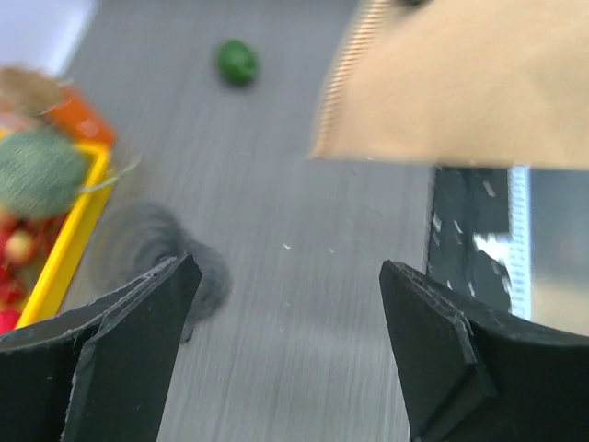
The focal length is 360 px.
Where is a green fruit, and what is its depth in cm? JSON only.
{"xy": [236, 57], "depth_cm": 58.4}
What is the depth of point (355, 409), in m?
0.434
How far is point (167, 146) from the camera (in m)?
0.604
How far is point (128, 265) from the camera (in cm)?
39.1
